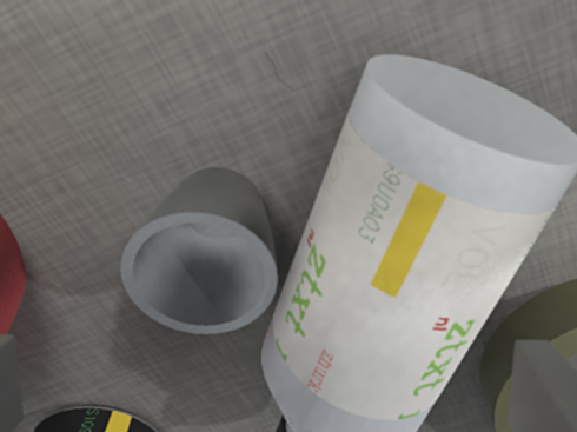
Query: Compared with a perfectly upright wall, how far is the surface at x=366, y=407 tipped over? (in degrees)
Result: About 85°
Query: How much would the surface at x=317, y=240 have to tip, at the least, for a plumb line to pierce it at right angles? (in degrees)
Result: About 71°
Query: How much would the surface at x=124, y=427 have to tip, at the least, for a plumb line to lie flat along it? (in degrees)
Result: About 0°
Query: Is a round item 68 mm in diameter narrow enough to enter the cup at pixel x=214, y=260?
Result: No
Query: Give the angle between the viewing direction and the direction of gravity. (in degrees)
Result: About 33°
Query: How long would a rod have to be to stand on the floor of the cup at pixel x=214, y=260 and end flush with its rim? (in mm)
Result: About 39 mm
